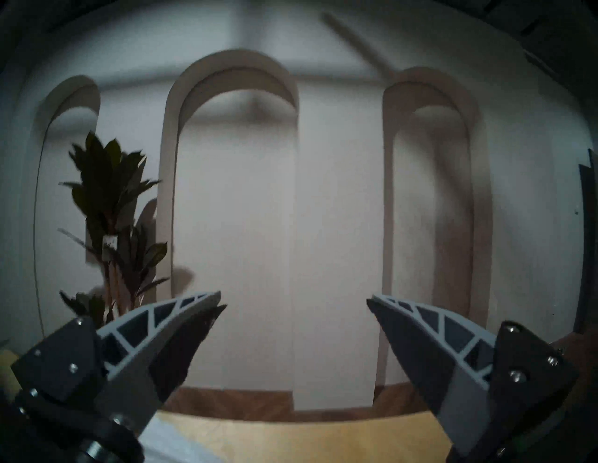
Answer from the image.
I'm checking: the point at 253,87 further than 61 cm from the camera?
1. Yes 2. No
1
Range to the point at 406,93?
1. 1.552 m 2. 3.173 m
1
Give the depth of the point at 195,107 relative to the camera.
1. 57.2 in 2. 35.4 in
1
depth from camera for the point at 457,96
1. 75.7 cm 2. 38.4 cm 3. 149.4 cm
3
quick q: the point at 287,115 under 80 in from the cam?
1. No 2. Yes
2
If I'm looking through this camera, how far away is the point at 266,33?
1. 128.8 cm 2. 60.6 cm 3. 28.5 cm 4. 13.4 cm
1
